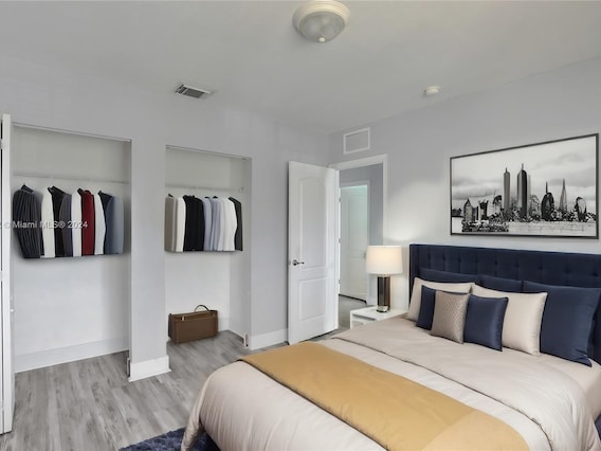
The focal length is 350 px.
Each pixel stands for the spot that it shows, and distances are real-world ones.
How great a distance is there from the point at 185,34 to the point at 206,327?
3082 millimetres

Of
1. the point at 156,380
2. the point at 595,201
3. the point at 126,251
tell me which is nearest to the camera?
the point at 595,201

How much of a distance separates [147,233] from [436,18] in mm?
2716

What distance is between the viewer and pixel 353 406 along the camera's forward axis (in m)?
1.53

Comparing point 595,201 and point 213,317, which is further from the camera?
point 213,317

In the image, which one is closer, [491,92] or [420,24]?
[420,24]

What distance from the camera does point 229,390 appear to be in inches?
71.8

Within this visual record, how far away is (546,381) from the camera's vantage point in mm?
1860

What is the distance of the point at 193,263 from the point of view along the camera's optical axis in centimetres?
425

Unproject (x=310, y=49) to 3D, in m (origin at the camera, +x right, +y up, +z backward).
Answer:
(0.07, 1.20, -2.40)

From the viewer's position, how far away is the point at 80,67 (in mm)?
2678

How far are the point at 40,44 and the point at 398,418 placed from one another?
122 inches

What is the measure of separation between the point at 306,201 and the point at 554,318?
8.40 ft

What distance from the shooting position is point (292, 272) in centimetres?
401

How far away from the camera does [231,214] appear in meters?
3.99

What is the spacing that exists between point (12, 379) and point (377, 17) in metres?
3.24

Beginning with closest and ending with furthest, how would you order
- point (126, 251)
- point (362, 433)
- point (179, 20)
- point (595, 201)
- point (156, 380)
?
1. point (362, 433)
2. point (179, 20)
3. point (595, 201)
4. point (156, 380)
5. point (126, 251)

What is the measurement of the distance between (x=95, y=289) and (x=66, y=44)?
2.33m

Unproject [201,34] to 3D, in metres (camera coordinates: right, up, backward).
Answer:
(-0.63, 1.22, -2.23)

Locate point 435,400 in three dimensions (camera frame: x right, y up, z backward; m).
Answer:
(0.60, -0.78, -1.59)

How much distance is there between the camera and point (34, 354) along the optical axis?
324 cm

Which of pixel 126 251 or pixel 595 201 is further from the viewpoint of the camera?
pixel 126 251

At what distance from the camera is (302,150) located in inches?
169
